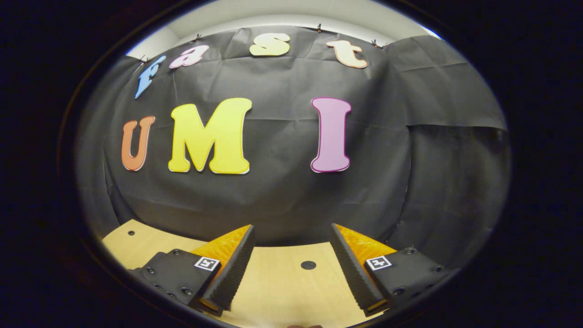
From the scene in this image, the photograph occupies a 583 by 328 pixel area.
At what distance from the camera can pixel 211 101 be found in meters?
0.49

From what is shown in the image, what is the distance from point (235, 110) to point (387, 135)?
70.9cm

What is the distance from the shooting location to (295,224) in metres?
0.61

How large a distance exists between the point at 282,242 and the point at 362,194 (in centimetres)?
46.4

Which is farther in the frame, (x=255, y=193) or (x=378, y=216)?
(x=378, y=216)

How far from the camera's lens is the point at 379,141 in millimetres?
596

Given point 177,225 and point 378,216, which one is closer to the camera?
point 177,225

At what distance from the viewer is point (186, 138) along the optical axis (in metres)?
0.48

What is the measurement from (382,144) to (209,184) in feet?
2.64

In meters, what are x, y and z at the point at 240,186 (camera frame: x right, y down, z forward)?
(-0.205, 0.085, 0.543)

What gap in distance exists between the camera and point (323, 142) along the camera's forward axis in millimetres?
543

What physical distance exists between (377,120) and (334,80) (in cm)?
29.5

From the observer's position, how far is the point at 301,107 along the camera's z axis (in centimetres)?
54.1

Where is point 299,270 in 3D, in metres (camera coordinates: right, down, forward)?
(0.025, 0.440, 0.418)

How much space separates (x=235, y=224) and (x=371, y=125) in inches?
31.57

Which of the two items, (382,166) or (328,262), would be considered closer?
(328,262)

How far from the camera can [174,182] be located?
1.606 feet

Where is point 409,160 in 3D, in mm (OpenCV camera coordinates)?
(664, -45, 631)

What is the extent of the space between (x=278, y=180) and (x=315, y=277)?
45.2 cm

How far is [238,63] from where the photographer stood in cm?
51.1

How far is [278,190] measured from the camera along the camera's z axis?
0.56 meters
